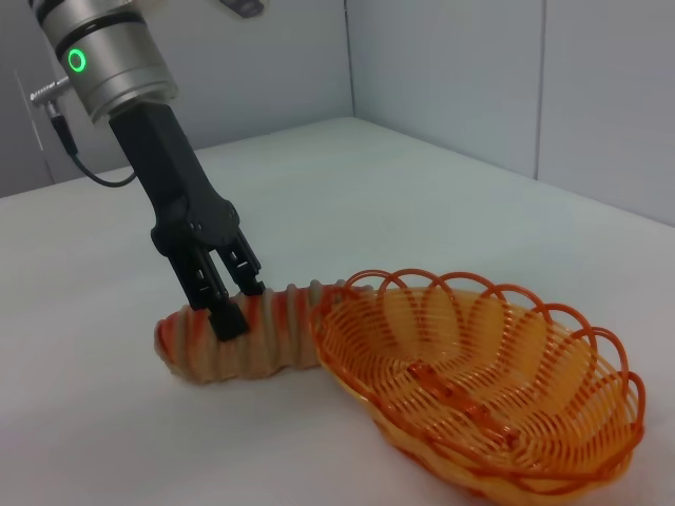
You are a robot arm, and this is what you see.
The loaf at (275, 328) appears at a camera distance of 41.3 cm.
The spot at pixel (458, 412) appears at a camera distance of 35.9 cm.
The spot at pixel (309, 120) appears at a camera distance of 100.6 cm.
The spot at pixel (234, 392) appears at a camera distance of 41.3 cm.
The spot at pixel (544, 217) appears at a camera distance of 61.1 cm.
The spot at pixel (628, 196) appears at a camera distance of 58.7 cm.
